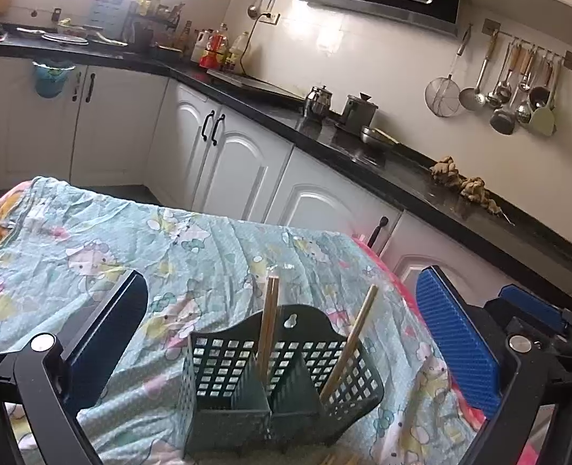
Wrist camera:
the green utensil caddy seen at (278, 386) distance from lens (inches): 12.9
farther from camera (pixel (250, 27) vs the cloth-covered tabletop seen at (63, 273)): pixel (250, 27)
